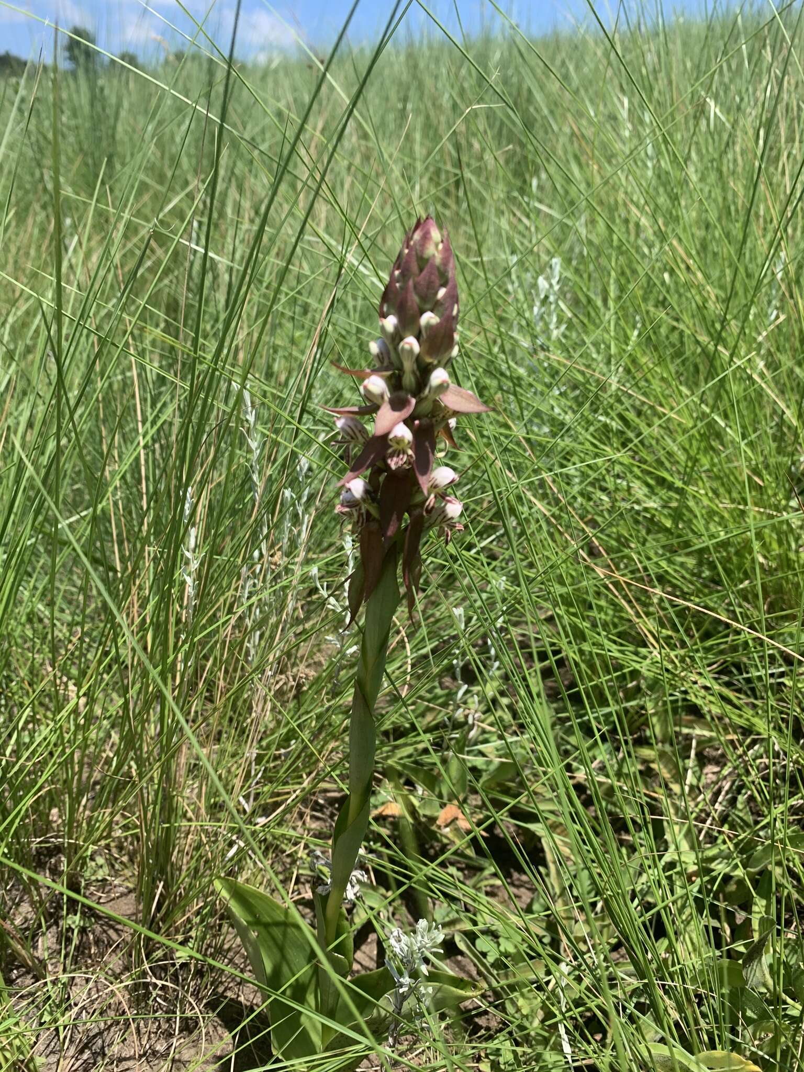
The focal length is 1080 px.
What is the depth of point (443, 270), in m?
0.414
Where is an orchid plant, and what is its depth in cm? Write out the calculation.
Position in the image: (385, 538)
Edge pixels: (314, 1053), (430, 223)
Span in pixels = sqrt((430 - 314)^2 + (1053 - 223)^2) = 838 px
Actual span ≈ 33.4 cm
Distance = focal length * actual span / span in pixels = 1080 * 33.4 / 838 = 43.0 cm
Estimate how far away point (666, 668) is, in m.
0.661
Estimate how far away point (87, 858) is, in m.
0.583
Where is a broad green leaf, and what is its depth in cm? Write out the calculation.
Position in the image: (278, 966)
Edge pixels: (243, 882), (310, 1056)
Span in pixels = sqrt((310 - 243)^2 + (1056 - 882)^2) = 186 px
Actual span ≈ 8.7 cm
Distance = focal length * actual span / span in pixels = 1080 * 8.7 / 186 = 50.5 cm
